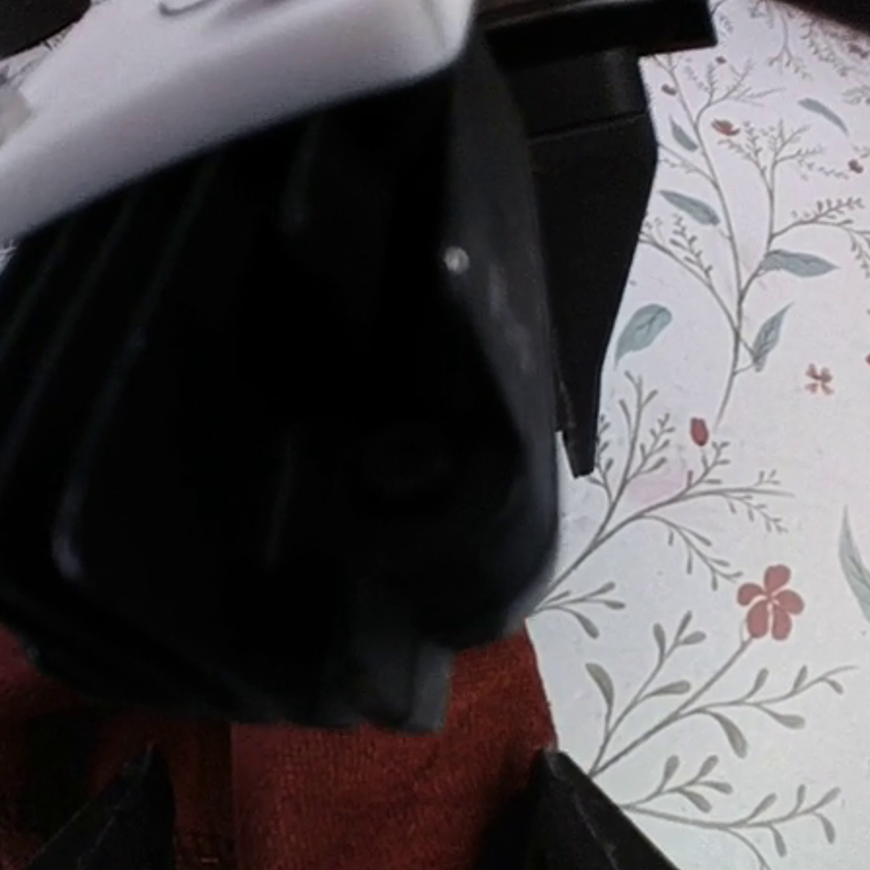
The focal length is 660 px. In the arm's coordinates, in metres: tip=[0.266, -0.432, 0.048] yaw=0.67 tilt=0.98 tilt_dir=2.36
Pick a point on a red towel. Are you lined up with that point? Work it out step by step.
Red towel: at (302, 826)
Where the gripper would land, going straight down: (353, 784)
Error right in the image ≈ -0.008 m
Error up in the image ≈ -0.007 m
Image right, in the arm's axes = (cos(yaw), sin(yaw)) = (cos(0.67), sin(0.67)) = (0.784, 0.621)
Image up, in the arm's axes = (-sin(yaw), cos(yaw)) = (-0.621, 0.784)
Move = error right × image right + error up × image up = -0.008 × (0.784, 0.621) + (-0.007) × (-0.621, 0.784) = (-0.002, -0.010) m
Target = tip + move = (0.266, -0.432) + (-0.002, -0.010) = (0.264, -0.442) m
Distance to move = √((-0.002)² + (-0.010)²) = 0.010 m
Lined up (within 0.02 m)? 0.010 < 0.02, so yes
